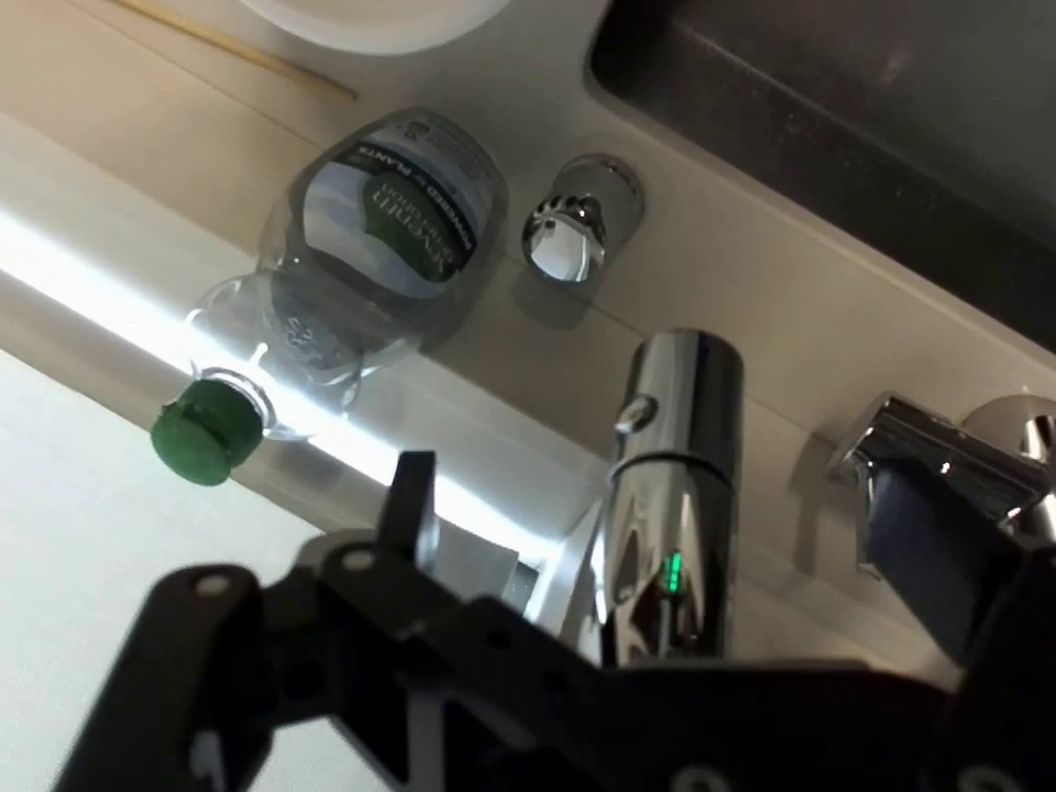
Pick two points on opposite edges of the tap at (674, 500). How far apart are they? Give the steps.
True size ~ 2.6 cm
Endpoints: (607, 496), (735, 504)
Size in the image = sqrt((735 - 607)**2 + (504 - 496)**2) = 128 px
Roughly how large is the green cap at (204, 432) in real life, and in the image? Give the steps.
True size ~ 3.2 cm
Endpoints: (170, 468), (242, 394)
Size in the image = sqrt((242 - 170)**2 + (468 - 394)**2) = 103 px
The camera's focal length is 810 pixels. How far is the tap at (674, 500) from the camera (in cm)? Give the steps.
Distance from the camera = focal length * true size / size in the image = 810 * 2.6 / 128 = 16.5 cm
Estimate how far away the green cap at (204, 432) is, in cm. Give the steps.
Distance from the camera = focal length * true size / size in the image = 810 * 3.2 / 103 = 25.2 cm
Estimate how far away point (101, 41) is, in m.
0.422
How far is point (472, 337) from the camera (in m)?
0.394
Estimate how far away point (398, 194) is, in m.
0.345
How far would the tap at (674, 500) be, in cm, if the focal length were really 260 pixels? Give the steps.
Distance from the camera = focal length * true size / size in the image = 260 * 2.6 / 128 = 5.3 cm
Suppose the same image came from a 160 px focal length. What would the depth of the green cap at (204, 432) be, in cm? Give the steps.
Distance from the camera = focal length * true size / size in the image = 160 * 3.2 / 103 = 5.0 cm
